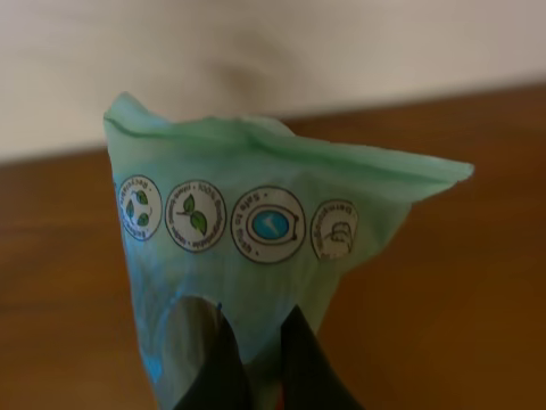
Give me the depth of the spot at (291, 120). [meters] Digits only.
0.355
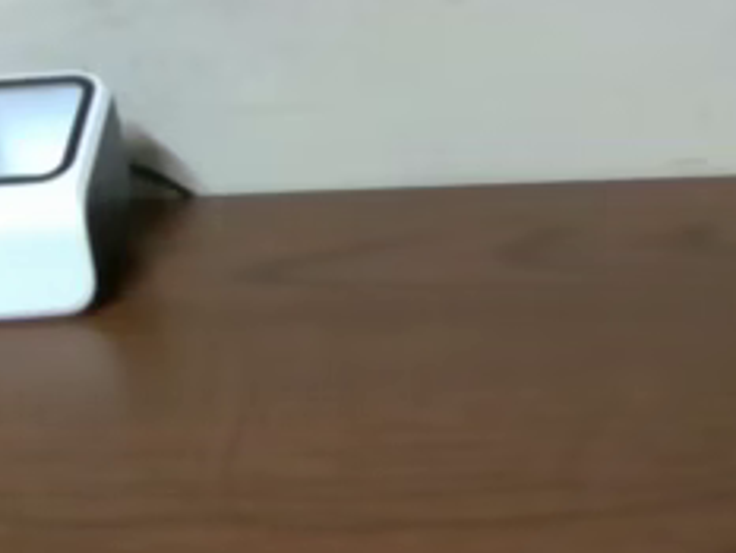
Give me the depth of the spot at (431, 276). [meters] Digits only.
0.513
